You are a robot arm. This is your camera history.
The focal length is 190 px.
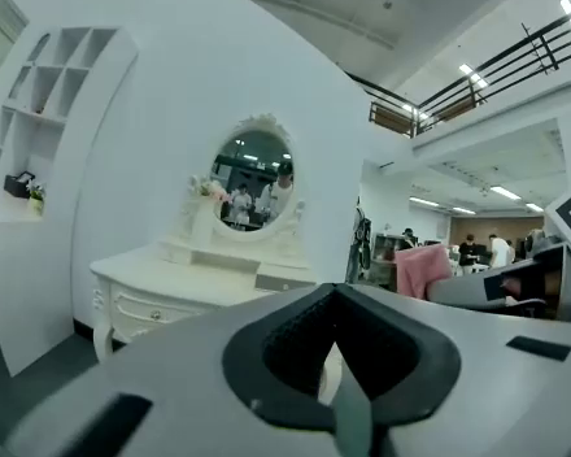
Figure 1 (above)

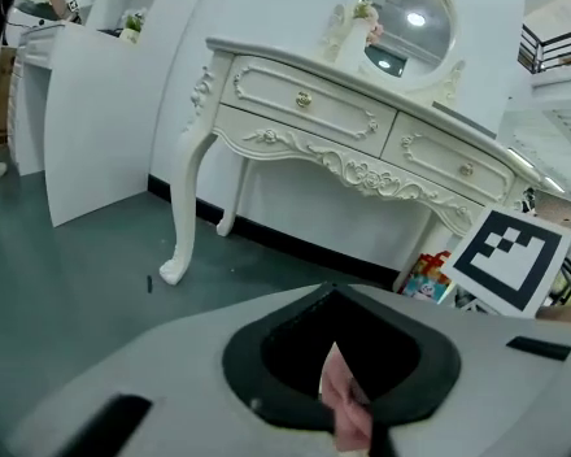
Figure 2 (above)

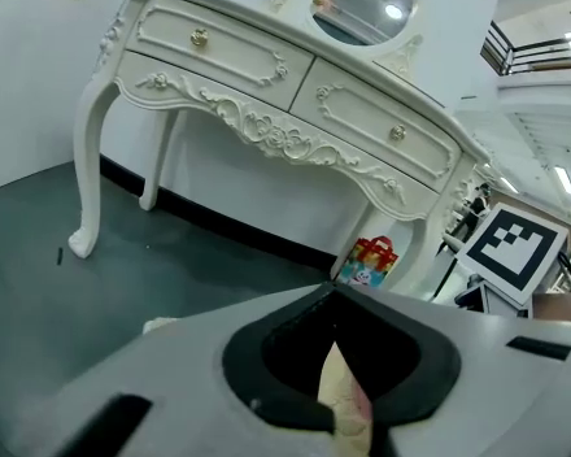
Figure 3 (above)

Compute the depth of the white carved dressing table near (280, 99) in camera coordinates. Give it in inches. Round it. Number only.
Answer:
12
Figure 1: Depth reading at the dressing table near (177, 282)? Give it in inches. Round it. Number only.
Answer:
28
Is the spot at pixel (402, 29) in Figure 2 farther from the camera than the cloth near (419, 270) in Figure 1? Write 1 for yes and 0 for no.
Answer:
1
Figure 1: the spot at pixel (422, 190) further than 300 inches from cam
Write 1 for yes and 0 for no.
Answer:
0
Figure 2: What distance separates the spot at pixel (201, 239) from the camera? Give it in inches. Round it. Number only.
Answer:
37
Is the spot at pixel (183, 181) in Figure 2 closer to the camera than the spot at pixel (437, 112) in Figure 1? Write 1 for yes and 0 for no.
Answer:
1
